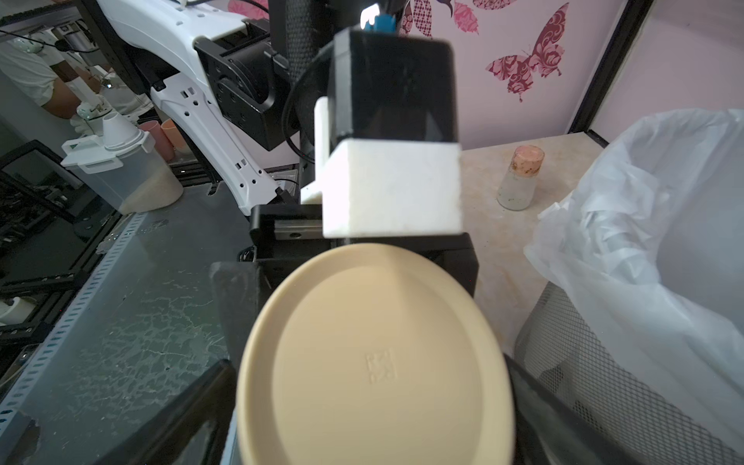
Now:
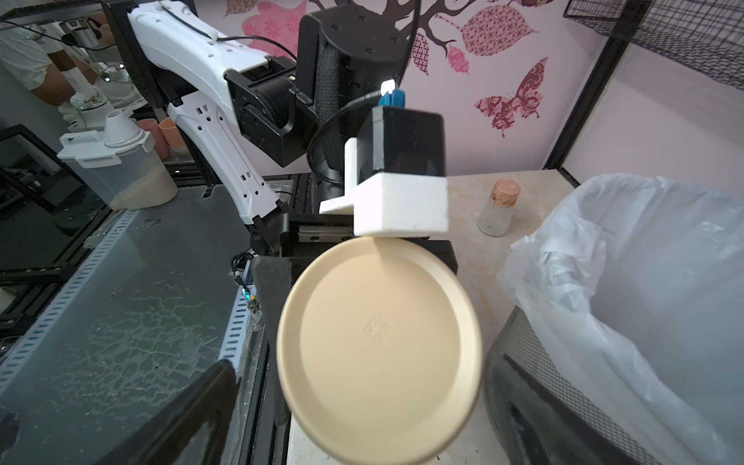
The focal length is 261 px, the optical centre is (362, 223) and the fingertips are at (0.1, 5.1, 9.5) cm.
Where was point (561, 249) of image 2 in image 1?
[610, 206]
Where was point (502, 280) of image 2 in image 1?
[531, 254]
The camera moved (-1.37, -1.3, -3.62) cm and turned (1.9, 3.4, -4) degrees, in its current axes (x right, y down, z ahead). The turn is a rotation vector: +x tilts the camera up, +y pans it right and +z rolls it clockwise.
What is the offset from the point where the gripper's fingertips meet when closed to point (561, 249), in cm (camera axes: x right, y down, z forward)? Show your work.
Same point in image 1: (610, 206)
Lens distortion: small
Corrected for the turn = (610, 206) rotated by (-1.9, -3.4, 4) degrees = (582, 231)
Parallax in x = 582 - 561 = 21 px
Pixels from centre = 582 - 362 = 220 px
Depth = (focal length · move right - pixels from centre · move ahead) / parallax = (261 · (-1.37) - 220 · (-3.62)) / 21 = (-357.57 - (-796.4)) / 21 = 438.83 / 21 = 20.9 cm
Right of the camera = (x - centre x) · depth / focal length = (561 - 362) · 20.9 / 261 = 15.9 cm
Down from the camera = (y - centre y) · depth / focal length = (249 - 223) · 20.9 / 261 = 2.1 cm
Offset = (right, down, depth) - fingertips = (15.9, 2.1, 20.9) - (0.1, 5.1, 9.5) = (15.8, -3.0, 11.4) cm
Between the fingers? no
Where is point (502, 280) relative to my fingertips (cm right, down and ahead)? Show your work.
Same point in image 1: (531, 254)
Lens distortion: small
Corrected for the turn = (531, 254) rotated by (-1.9, -3.4, 4) degrees = (508, 272)
Parallax in y = 272 - 280 = -8 px, too small to triangulate
Depth ≈ 29.0 cm
Right of the camera ≈ 15.6 cm
Down from the camera ≈ 5.9 cm
Offset = (right, down, depth) - fingertips = (15.6, 5.9, 29.0) - (0.1, 5.1, 9.5) = (15.5, 0.8, 19.5) cm
Between the fingers? no
